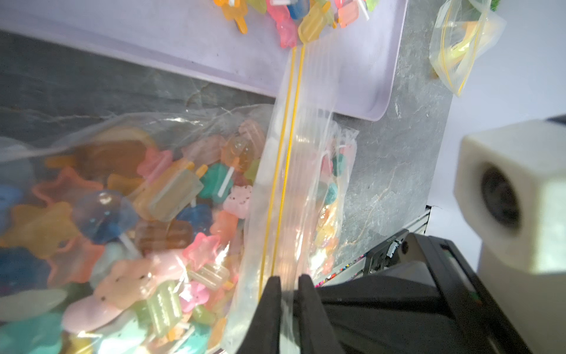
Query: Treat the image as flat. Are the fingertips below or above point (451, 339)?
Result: Above
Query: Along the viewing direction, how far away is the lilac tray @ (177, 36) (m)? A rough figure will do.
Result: 0.10
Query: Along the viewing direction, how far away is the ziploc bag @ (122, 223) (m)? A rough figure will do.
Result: 0.09
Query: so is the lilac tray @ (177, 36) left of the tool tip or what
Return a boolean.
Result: True
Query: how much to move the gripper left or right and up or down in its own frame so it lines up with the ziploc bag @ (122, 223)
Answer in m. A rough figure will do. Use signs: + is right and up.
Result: -0.07, 0.03
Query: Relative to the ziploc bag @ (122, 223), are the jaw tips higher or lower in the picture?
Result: Lower
